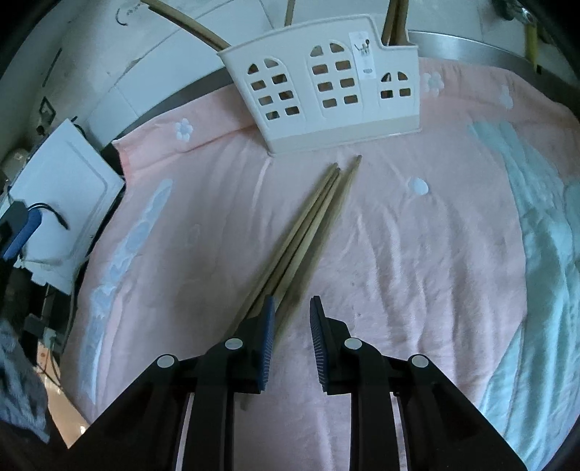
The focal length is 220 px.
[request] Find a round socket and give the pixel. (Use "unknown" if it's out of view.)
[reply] unknown
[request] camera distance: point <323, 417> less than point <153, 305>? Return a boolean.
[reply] true
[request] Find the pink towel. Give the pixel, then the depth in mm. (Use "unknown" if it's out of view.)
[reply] <417, 254>, 139 mm
